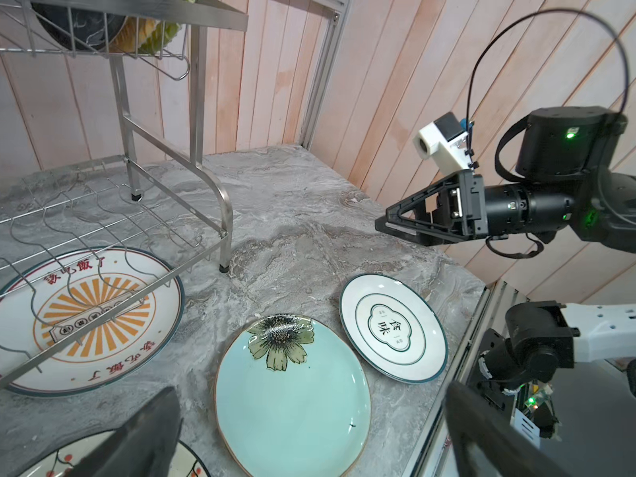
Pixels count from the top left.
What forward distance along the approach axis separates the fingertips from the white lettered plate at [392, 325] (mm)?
298 mm
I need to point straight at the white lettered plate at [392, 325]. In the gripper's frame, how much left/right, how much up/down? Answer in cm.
right: 14.1 cm, down: 24.6 cm
